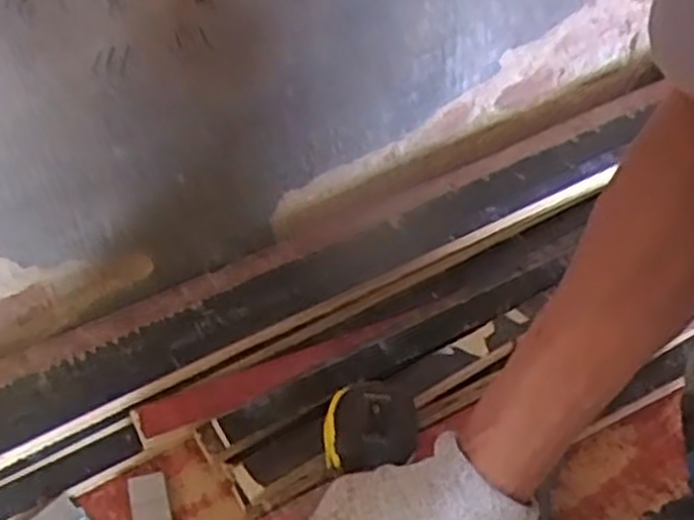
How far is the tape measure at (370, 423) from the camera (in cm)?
54.6
